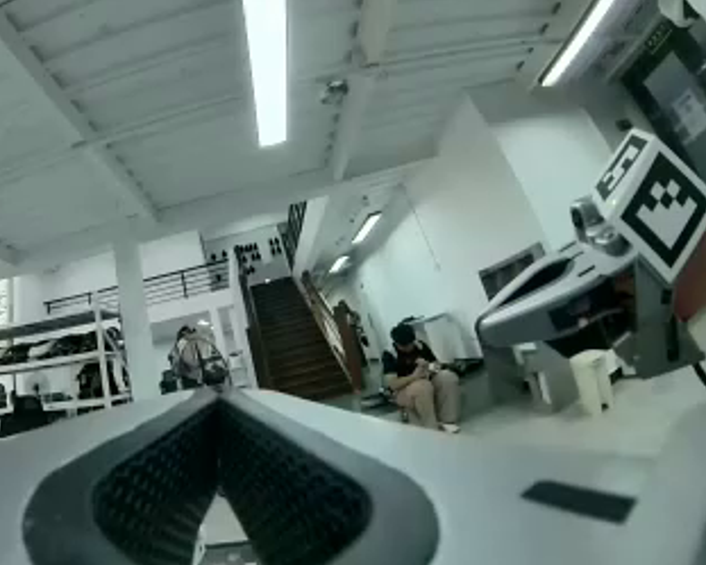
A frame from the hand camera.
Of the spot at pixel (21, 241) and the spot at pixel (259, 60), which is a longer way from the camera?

The spot at pixel (21, 241)

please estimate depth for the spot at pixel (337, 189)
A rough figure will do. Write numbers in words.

Thirteen feet

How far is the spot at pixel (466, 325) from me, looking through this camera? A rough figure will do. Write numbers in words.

Sixteen feet

